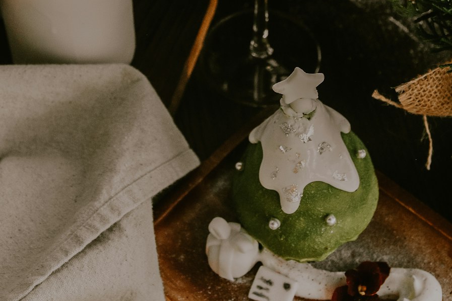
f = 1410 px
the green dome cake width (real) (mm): 62
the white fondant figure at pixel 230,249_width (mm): 22
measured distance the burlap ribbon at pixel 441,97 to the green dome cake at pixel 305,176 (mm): 77
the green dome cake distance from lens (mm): 610
